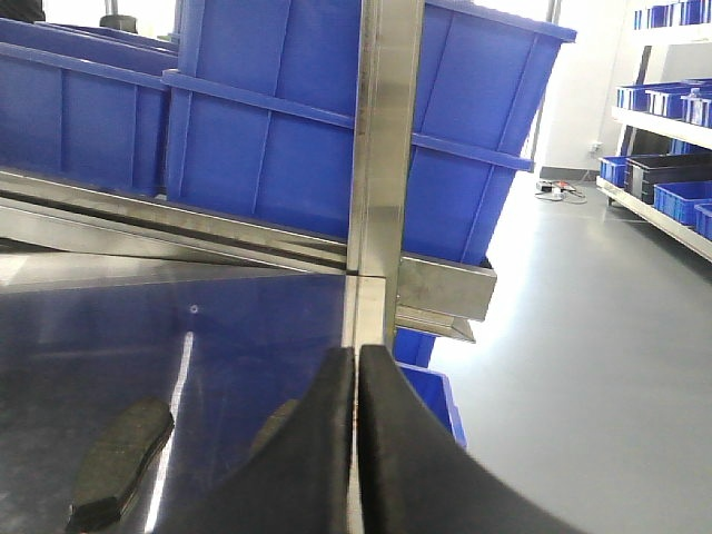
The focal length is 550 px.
How far does the surface at [676, 221] lie from the point of view of this shot? (Unit: cm) Digits only.
Answer:
299.6
What's the straight distance from the surface at [253, 53] over to the surface at [204, 511]? (Unit: cm) Digits only.
Answer:
67.7
Which of these is closer to the viewer: the surface at [516, 105] or the surface at [204, 511]?
Answer:
surface at [204, 511]
depth from camera for the surface at [253, 53]
(Unit: cm) Digits only.
Answer:
67.6
Is the surface at [289, 70] at a shallower depth than the surface at [539, 328]? (yes/no)
Answer:
yes
